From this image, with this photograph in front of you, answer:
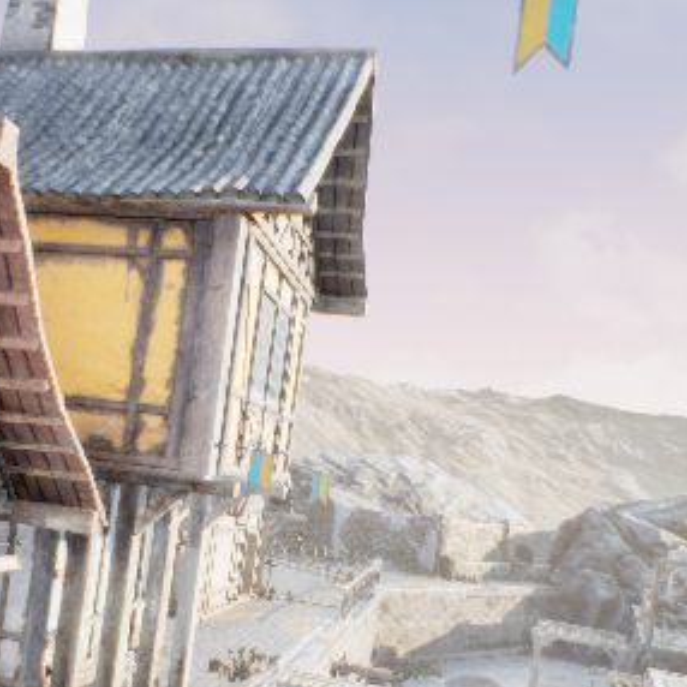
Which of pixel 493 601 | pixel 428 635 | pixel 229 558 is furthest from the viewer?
pixel 493 601

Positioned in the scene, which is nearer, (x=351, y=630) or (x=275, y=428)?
(x=275, y=428)

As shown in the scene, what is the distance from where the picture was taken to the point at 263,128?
32.8 feet

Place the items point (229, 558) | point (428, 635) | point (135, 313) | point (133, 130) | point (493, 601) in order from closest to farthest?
point (135, 313)
point (133, 130)
point (229, 558)
point (428, 635)
point (493, 601)

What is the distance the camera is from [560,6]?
14.0 feet

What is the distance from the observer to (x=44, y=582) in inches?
354

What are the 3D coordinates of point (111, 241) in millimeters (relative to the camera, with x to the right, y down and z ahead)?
(-2757, -1171, 9132)

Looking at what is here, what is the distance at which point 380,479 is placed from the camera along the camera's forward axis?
164ft

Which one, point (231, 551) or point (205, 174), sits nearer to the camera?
point (205, 174)

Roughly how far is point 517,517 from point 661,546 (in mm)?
12319

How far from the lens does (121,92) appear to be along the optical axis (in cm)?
1107

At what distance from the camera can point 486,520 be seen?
5088 cm

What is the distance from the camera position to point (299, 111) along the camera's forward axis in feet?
33.9

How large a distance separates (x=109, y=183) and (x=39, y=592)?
5.02 m

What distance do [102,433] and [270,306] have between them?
2.97 m

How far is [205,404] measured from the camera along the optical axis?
28.2 feet

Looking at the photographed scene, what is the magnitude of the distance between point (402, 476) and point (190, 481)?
42629 mm

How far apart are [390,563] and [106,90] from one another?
107ft

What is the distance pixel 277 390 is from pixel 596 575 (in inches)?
1366

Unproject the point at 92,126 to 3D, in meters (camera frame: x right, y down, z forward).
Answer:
(-3.32, -2.80, 10.35)

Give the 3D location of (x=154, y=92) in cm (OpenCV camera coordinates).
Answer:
(-264, -339, 1103)

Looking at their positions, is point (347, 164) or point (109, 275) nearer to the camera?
point (109, 275)

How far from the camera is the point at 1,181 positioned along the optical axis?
19.2 feet
